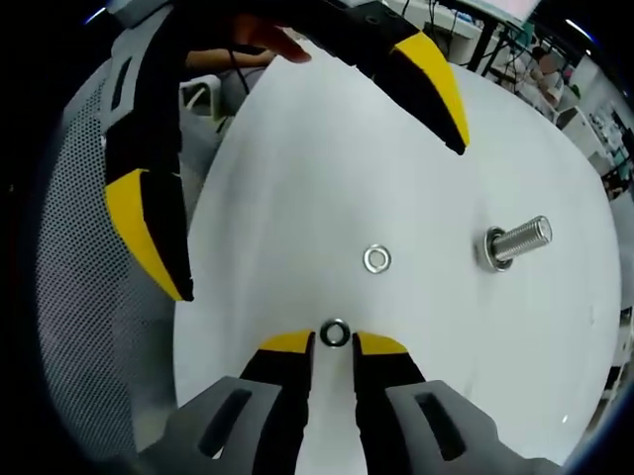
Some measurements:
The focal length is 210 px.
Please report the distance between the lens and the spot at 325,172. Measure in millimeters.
I'd say 158 mm.
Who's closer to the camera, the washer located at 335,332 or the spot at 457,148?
It's the spot at 457,148.
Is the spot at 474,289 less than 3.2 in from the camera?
No
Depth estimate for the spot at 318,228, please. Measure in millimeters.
It's roughly 145 mm from the lens.
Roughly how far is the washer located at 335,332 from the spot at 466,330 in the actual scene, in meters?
Looks like 0.100 m.
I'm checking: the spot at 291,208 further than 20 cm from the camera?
No
